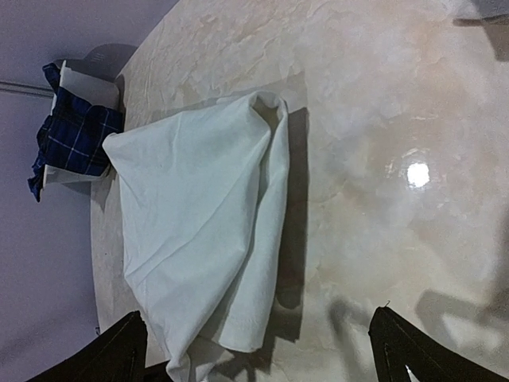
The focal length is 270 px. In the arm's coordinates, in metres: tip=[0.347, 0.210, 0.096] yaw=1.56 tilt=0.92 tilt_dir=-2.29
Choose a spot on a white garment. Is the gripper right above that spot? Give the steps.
White garment: at (203, 173)
Where the gripper would land: (358, 283)
Gap right in the picture ≈ -0.117 m
Gap up in the picture ≈ 0.084 m
Picture right, in the arm's axes = (cos(yaw), sin(yaw)) = (cos(1.56), sin(1.56)) = (0.011, 1.000)
Picture up, in the arm's axes = (-sin(yaw), cos(yaw)) = (-1.000, 0.011)
Move = gap right × picture right + gap up × picture up = -0.117 × (0.011, 1.000) + 0.084 × (-1.000, 0.011) = (-0.085, -0.116) m
Target = tip + move = (0.347, 0.210) + (-0.085, -0.116) = (0.262, 0.094) m
Distance to move = √((-0.085)² + (-0.116)²) = 0.144 m
Lined up (within 0.02 m)? 0.144 ≥ 0.02, so no
